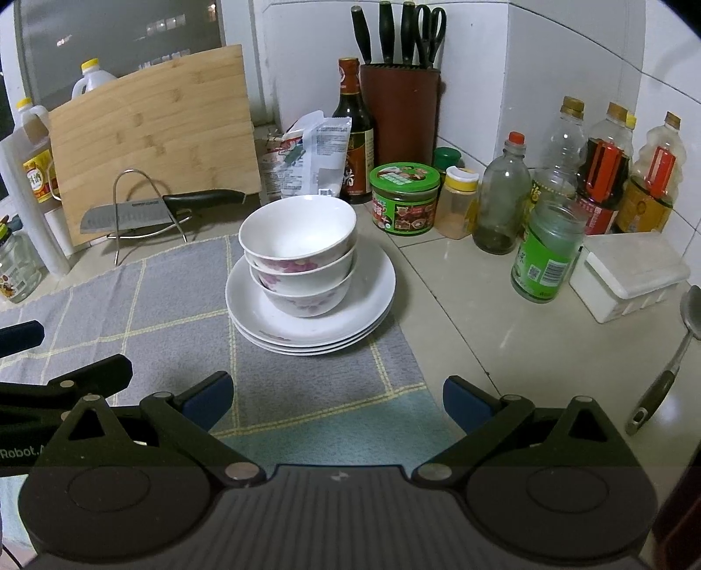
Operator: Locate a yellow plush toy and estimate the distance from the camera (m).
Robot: I can't find the yellow plush toy in this picture.
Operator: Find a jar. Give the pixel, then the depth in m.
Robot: 547,254, 0.295 metres
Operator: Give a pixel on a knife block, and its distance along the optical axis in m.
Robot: 401,109, 0.431 metres
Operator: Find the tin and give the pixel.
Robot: 403,197
